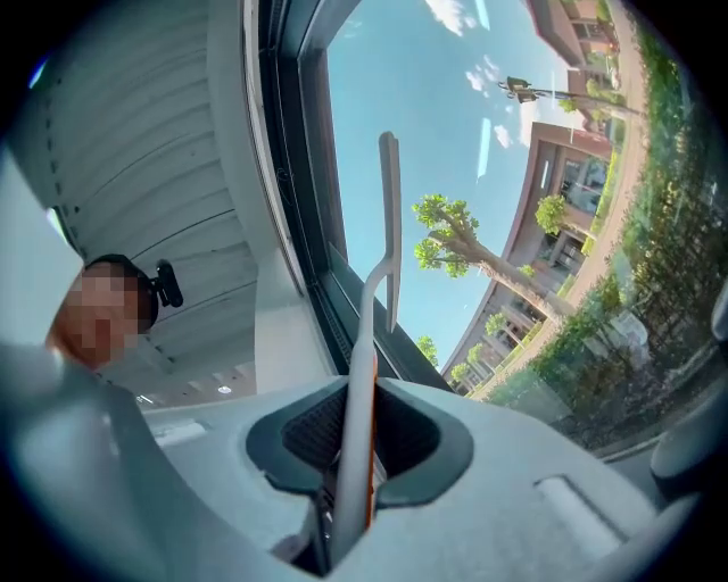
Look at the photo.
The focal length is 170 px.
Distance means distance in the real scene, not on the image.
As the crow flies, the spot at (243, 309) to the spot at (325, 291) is 60.4 in.
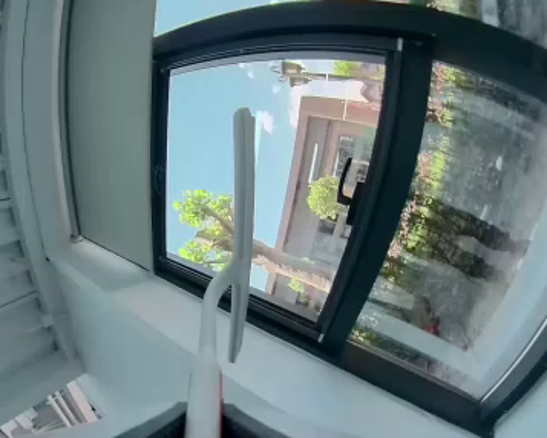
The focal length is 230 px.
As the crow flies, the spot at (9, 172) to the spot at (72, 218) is 18.1 in.
